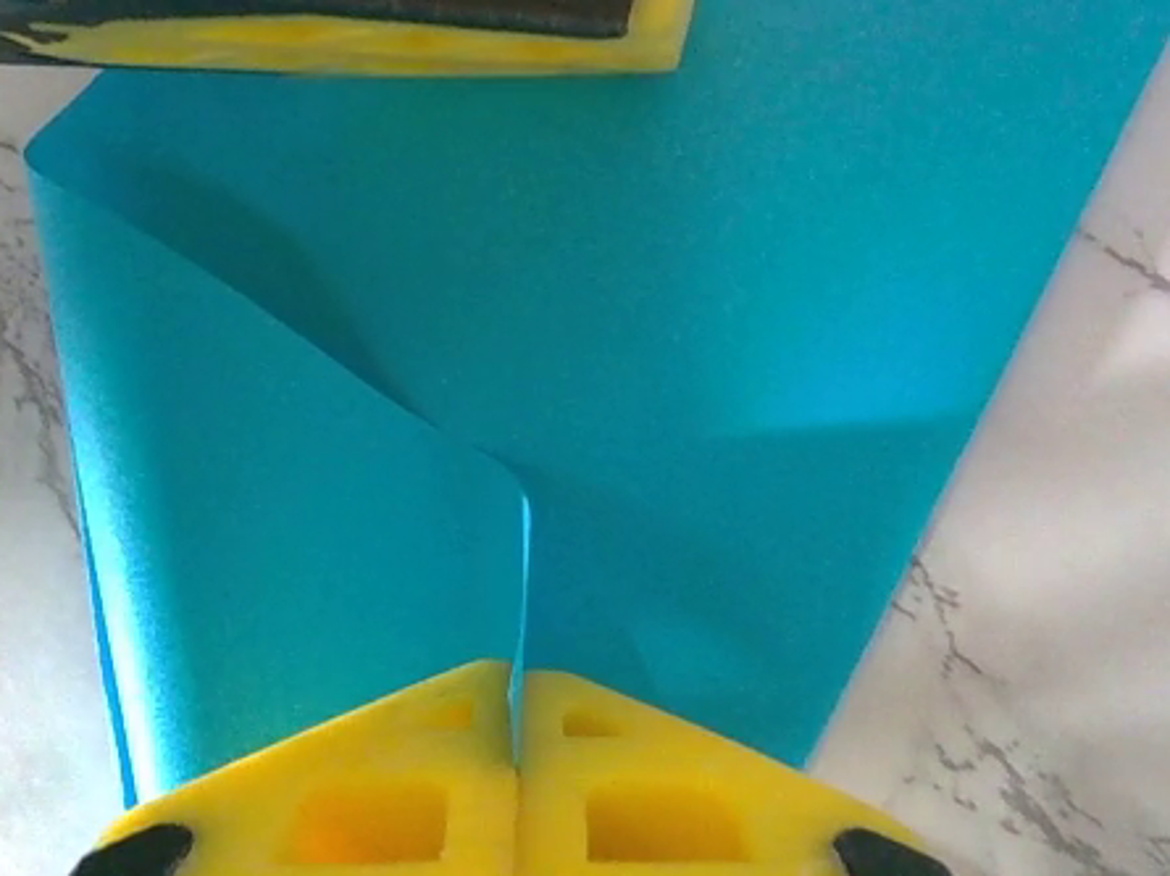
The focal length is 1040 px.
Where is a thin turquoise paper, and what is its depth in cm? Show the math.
Pixel: (690, 316)
Edges: (249, 77), (969, 436)
Size in pixels = sqrt((969 - 249)^2 + (436 - 77)^2) = 805 px
Actual size: about 8.3 cm
Distance = focal length * actual size / size in pixels = 1040 * 8.3 / 805 = 10.7 cm
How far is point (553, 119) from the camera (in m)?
0.108
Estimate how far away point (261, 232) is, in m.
0.109
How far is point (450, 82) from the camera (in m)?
0.110
